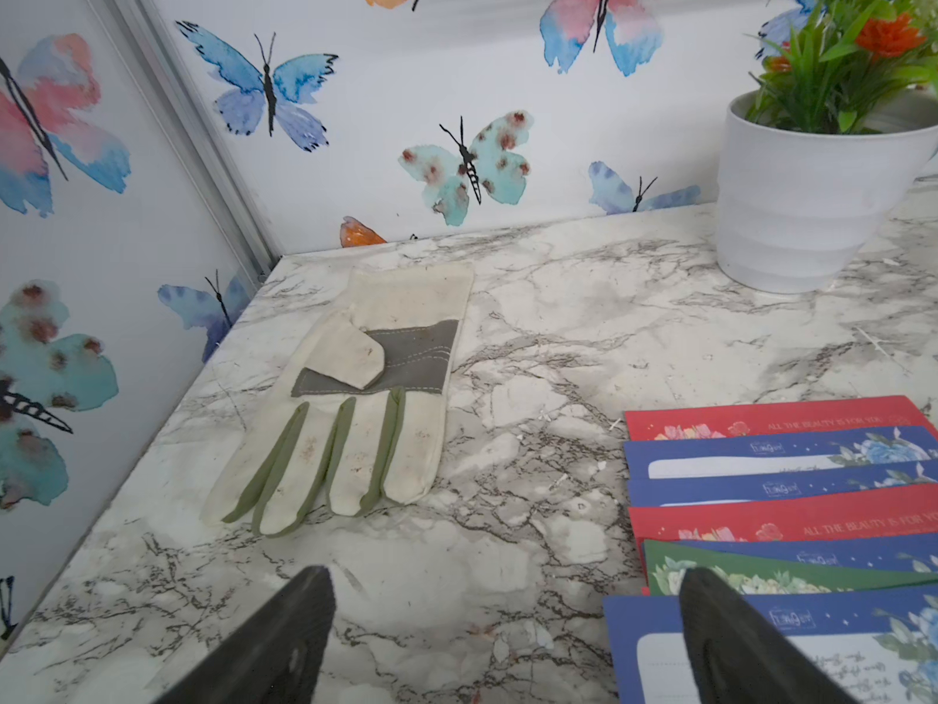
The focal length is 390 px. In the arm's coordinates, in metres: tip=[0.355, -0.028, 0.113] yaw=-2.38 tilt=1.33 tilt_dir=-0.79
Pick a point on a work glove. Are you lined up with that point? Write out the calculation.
Work glove: pixel (345, 433)
Going straight down, the gripper lands at: (522, 687)
Offset right in the image ≈ -0.108 m
Offset up in the image ≈ 0.123 m
Image right, in the arm's axes = (cos(yaw), sin(yaw)) = (cos(-2.38), sin(-2.38)) = (-0.724, -0.690)
Image up, in the arm's axes = (-sin(yaw), cos(yaw)) = (0.690, -0.724)
Move = offset right × image right + offset up × image up = -0.108 × (-0.724, -0.690) + 0.123 × (0.690, -0.724) = (0.163, -0.015) m
Goal = tip + move = (0.355, -0.028) + (0.163, -0.015) = (0.518, -0.043) m
Length of the move = √(0.163² + (-0.015)²) = 0.164 m
Lined up (within 0.02 m)? 0.164 ≥ 0.02, so no
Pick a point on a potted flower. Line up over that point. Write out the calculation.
Potted flower: pixel (837, 130)
Going straight down, the gripper lands at: (522, 687)
Offset right in the image ≈ 0.213 m
Offset up in the image ≈ 0.231 m
Image right, in the arm's axes = (cos(yaw), sin(yaw)) = (cos(-2.38), sin(-2.38)) = (-0.724, -0.690)
Image up, in the arm's axes = (-sin(yaw), cos(yaw)) = (0.690, -0.724)
Move = offset right × image right + offset up × image up = 0.213 × (-0.724, -0.690) + 0.231 × (0.690, -0.724) = (0.005, -0.314) m
Goal = tip + move = (0.355, -0.028) + (0.005, -0.314) = (0.360, -0.342) m
Length of the move = √(0.005² + (-0.314)²) = 0.314 m
Lined up before the move (within 0.02 m)? 0.314 ≥ 0.02, so no
